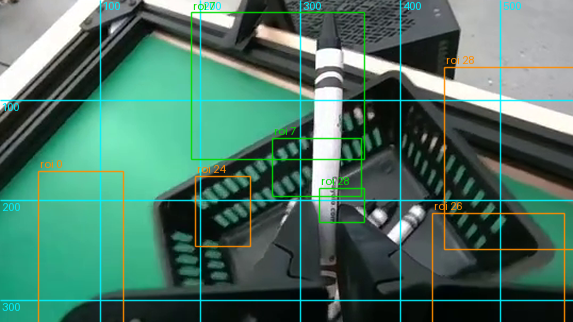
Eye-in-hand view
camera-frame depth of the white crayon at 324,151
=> Around 11.3 cm.
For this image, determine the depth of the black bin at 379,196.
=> Maybe 20.5 cm.
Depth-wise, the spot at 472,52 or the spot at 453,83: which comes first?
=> The spot at 453,83 is closest.
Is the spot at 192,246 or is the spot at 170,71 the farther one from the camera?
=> The spot at 170,71 is farther.
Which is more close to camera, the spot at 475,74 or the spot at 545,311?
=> Pretty sure it's the spot at 545,311.
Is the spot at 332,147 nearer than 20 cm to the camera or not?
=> Yes
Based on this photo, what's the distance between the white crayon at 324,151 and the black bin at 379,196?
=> roughly 10.5 cm
